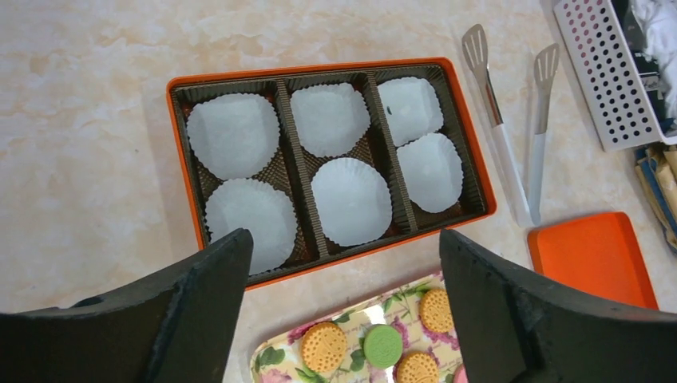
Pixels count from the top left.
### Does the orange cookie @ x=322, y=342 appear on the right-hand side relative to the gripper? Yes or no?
No.

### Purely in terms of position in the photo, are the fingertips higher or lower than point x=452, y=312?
Higher.

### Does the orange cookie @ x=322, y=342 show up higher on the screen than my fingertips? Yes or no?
No.

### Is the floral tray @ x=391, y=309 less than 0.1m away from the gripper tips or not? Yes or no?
No.

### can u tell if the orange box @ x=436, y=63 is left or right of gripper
Right.

